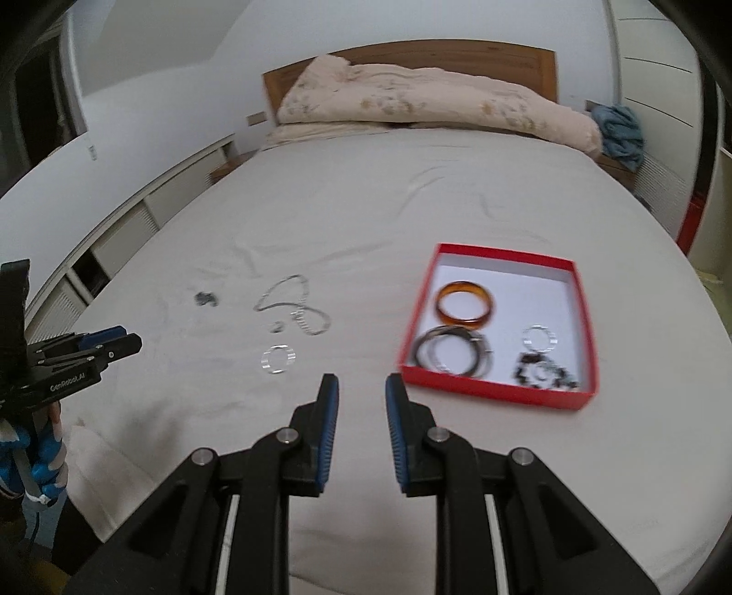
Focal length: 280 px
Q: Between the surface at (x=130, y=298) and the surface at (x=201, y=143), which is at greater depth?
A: It would be the surface at (x=201, y=143).
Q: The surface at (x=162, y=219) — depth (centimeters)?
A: It's 133.6 cm away.
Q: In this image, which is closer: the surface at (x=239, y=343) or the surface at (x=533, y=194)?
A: It looks like the surface at (x=239, y=343) is nearer.
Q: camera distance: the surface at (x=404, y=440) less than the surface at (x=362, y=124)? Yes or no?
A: yes
